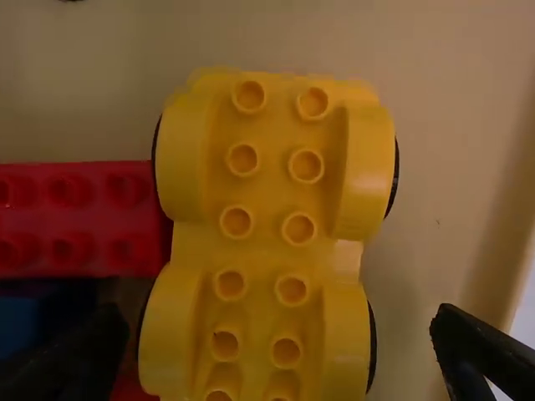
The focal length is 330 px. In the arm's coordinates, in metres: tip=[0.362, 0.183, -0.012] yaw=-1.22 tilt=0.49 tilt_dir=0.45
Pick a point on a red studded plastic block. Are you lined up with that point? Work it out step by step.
Red studded plastic block: at (76, 220)
Spot straight below the gripper: (276, 322)
Offset right in the image ≈ -0.053 m
Offset up in the image ≈ 0.030 m
Image right, in the arm's axes = (cos(yaw), sin(yaw)) = (cos(-1.22), sin(-1.22)) = (0.344, -0.939)
Image up, in the arm's axes = (-sin(yaw), cos(yaw)) = (0.939, 0.344)
Move = offset right · image right + offset up · image up = -0.053 · (0.344, -0.939) + 0.030 · (0.939, 0.344) = (0.010, 0.060) m
Goal = tip + move = (0.362, 0.183) + (0.010, 0.060) = (0.372, 0.243) m
Distance to move = √(0.010² + 0.060²) = 0.061 m
Lined up (within 0.02 m)? 0.061 ≥ 0.02, so no
